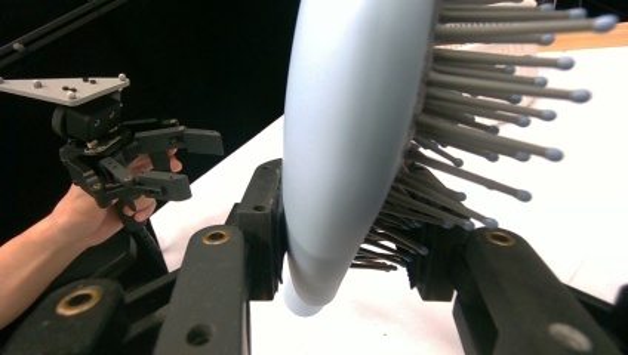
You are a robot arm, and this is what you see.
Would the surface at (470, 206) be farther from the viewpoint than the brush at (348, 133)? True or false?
True.
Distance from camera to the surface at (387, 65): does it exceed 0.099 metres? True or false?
False.
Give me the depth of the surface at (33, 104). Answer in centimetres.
76.3 centimetres.
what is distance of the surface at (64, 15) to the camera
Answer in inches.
31.1 inches.
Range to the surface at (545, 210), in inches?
9.1 inches.
